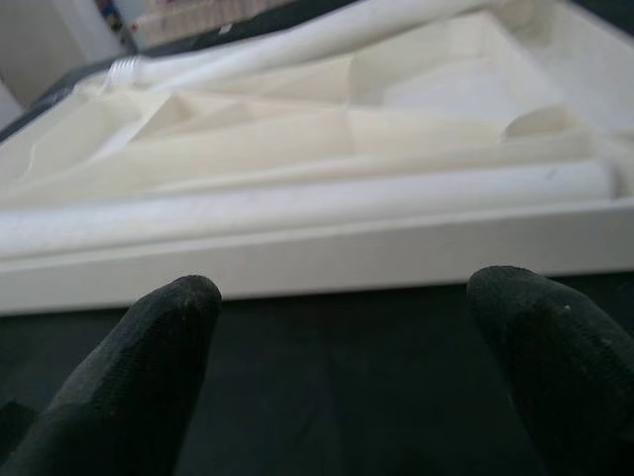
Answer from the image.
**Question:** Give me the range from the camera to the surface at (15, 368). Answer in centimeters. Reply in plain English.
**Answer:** About 22 cm.

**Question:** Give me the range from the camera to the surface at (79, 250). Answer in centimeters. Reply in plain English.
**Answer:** About 18 cm.

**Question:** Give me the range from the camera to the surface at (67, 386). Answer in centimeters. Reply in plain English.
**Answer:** About 6 cm.

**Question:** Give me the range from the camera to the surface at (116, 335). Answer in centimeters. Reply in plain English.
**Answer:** About 7 cm.

